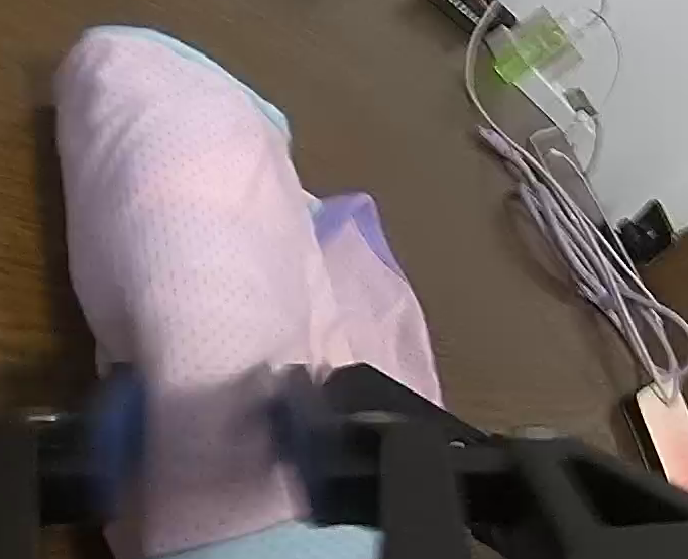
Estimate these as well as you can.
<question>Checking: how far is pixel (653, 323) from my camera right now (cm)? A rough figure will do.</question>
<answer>66 centimetres</answer>
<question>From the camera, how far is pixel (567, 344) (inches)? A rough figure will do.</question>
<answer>20 inches</answer>
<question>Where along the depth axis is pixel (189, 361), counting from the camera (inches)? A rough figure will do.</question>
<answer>6 inches</answer>
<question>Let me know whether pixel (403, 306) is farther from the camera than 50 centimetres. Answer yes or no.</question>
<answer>no</answer>
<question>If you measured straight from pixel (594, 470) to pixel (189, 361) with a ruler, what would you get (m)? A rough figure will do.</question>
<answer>0.09 metres</answer>
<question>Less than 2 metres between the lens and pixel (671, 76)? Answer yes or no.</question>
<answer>yes</answer>
